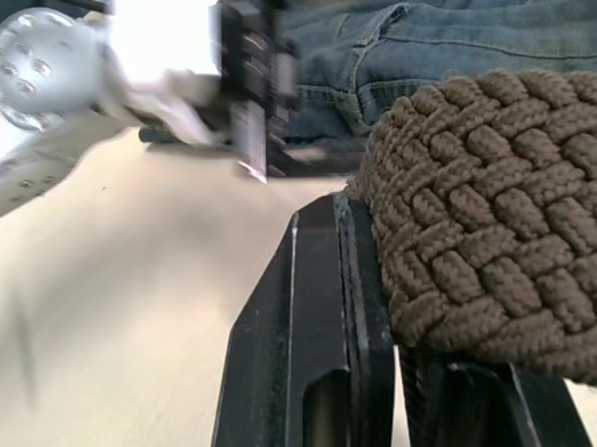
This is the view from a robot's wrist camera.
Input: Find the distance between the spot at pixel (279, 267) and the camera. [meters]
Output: 0.072 m
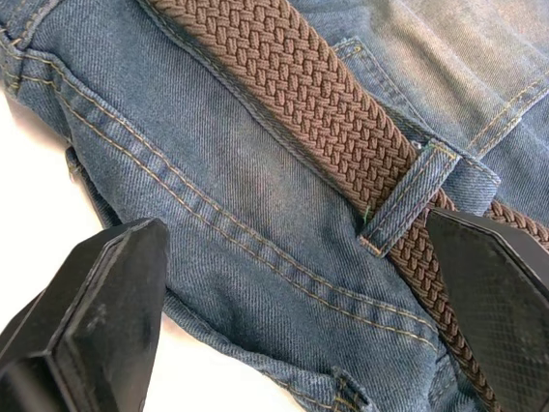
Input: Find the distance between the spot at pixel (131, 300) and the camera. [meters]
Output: 0.074 m
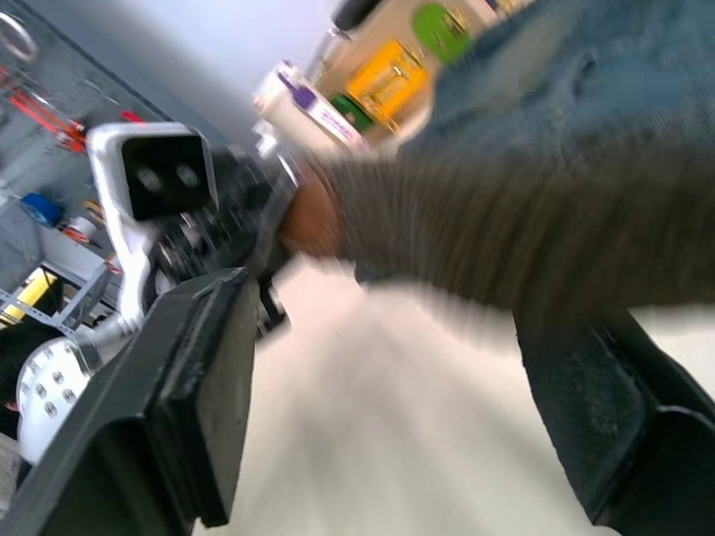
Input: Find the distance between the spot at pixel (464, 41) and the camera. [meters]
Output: 0.546 m
